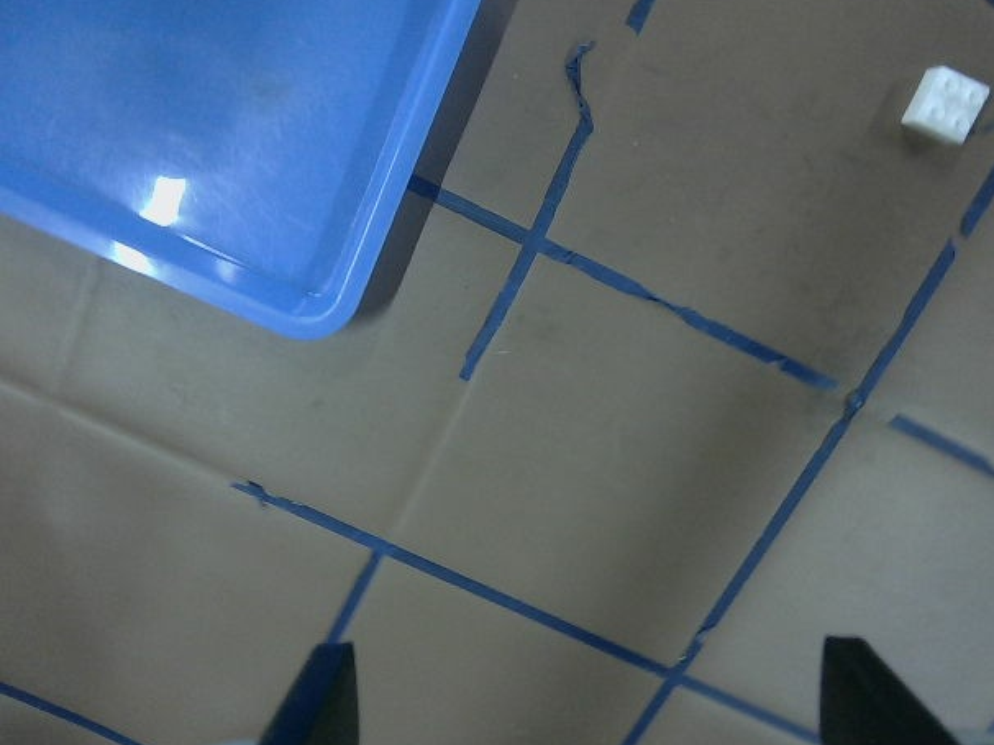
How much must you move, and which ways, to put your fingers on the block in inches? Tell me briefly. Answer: Move 8.9 inches to the right, 7.6 inches up and 11.3 inches forward.
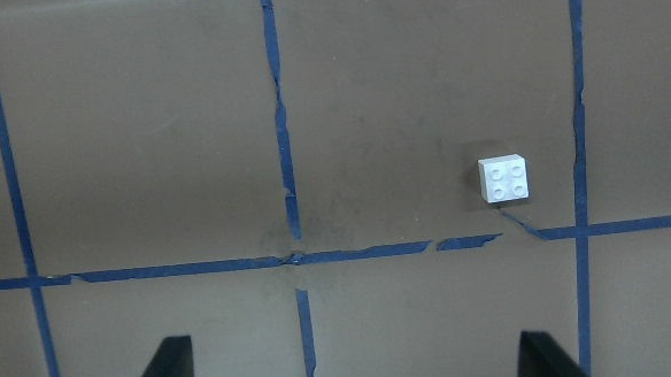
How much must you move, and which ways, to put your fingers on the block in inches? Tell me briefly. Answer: Move 5.4 inches to the right, 0.5 inches up and 10.2 inches forward.
